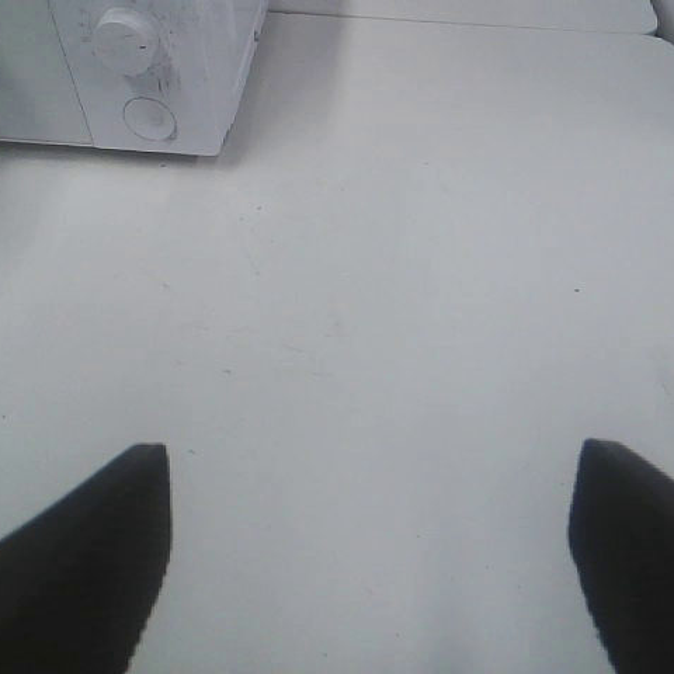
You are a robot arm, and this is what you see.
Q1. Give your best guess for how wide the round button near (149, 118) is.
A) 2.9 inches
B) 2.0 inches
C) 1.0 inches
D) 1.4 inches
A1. D) 1.4 inches

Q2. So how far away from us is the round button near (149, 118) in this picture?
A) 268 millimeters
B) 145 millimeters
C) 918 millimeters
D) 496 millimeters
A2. D) 496 millimeters

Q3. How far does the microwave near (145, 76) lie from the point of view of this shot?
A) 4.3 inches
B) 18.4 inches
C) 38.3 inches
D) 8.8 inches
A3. B) 18.4 inches

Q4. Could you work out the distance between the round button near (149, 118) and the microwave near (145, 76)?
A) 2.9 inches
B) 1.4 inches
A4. B) 1.4 inches

